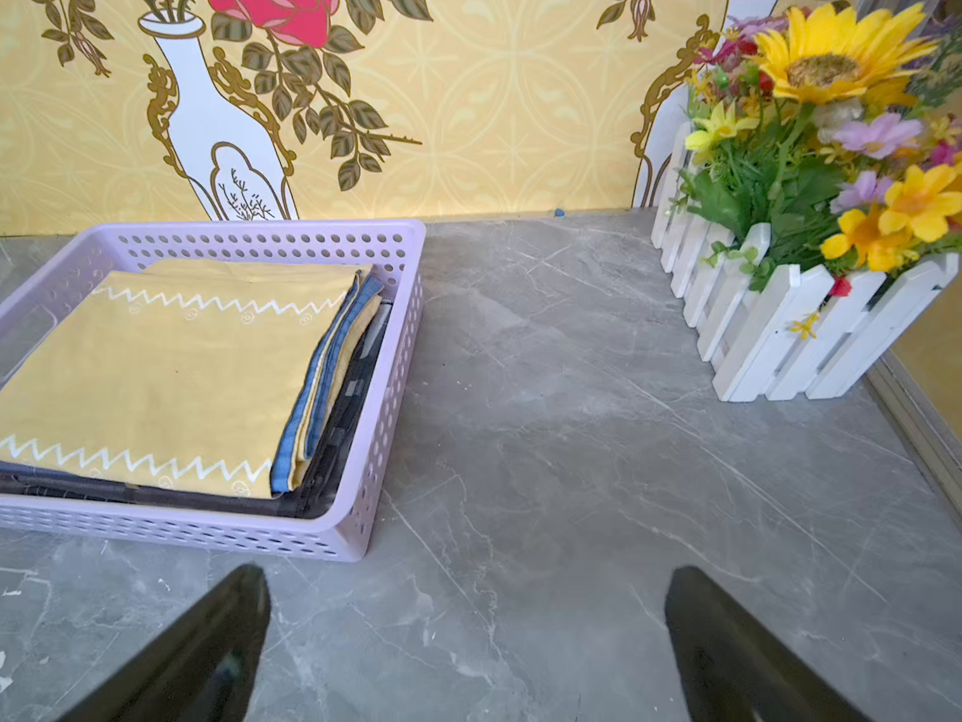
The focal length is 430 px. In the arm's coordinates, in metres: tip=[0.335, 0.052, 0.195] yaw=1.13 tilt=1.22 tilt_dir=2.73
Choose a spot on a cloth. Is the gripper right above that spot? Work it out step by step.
Cloth: at (157, 393)
Where the gripper would land: (484, 700)
Error right in the image ≈ -0.232 m
Error up in the image ≈ 0.161 m
Image right, in the arm's axes = (cos(yaw), sin(yaw)) = (cos(1.13), sin(1.13)) = (0.427, 0.904)
Image up, in the arm's axes = (-sin(yaw), cos(yaw)) = (-0.904, 0.427)
Move = error right × image right + error up × image up = -0.232 × (0.427, 0.904) + 0.161 × (-0.904, 0.427) = (-0.245, -0.141) m
Goal = tip + move = (0.335, 0.052) + (-0.245, -0.141) = (0.090, -0.089) m
Distance to move = √((-0.245)² + (-0.141)²) = 0.283 m
Lined up (within 0.02 m)? 0.283 ≥ 0.02, so no
